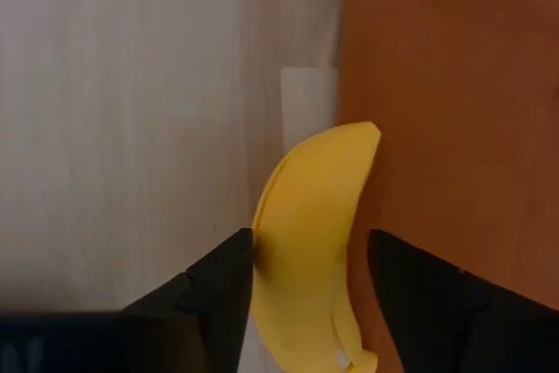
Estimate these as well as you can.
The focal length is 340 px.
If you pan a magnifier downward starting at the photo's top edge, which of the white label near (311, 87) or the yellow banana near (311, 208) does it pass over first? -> The white label
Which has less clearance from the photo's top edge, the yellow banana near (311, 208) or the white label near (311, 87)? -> The white label
